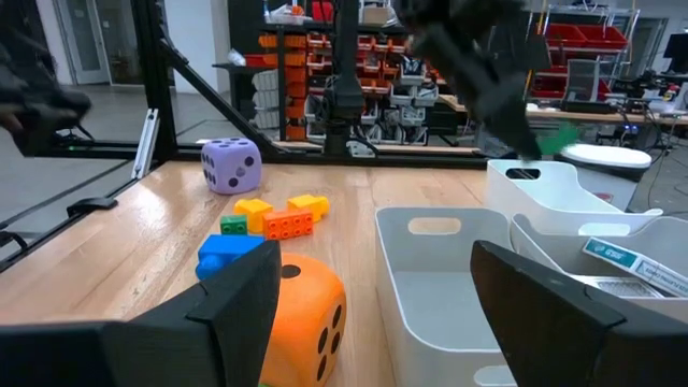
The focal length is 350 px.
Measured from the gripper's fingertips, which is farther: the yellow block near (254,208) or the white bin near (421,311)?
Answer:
yellow block
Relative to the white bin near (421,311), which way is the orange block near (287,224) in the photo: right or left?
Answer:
left
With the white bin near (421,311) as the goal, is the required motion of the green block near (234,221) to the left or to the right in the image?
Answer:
right
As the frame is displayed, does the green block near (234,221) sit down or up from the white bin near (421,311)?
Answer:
up
